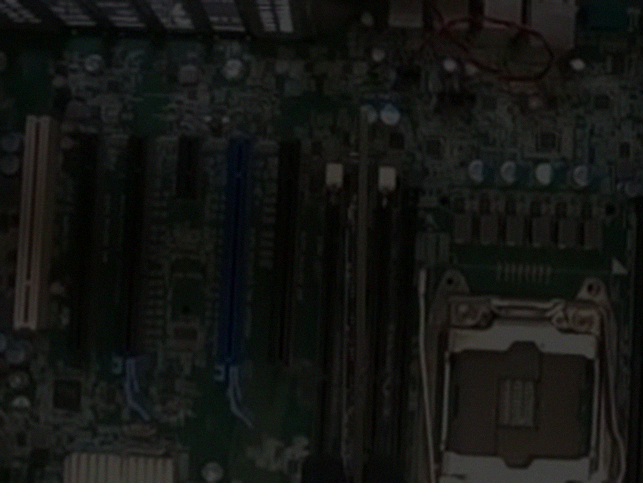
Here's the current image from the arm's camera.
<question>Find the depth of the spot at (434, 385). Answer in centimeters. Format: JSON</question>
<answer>{"estimate_cm": 34.6}</answer>
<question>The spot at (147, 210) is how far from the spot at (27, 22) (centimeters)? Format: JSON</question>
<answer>{"estimate_cm": 9.1}</answer>
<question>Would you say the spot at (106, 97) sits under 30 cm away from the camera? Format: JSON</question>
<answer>{"estimate": false}</answer>
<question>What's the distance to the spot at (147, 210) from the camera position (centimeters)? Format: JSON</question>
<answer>{"estimate_cm": 34.6}</answer>
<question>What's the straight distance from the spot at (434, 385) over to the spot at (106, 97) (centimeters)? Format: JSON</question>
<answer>{"estimate_cm": 17.8}</answer>
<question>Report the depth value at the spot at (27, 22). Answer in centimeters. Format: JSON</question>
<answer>{"estimate_cm": 34.5}</answer>
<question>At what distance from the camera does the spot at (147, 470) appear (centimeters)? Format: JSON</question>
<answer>{"estimate_cm": 34.2}</answer>
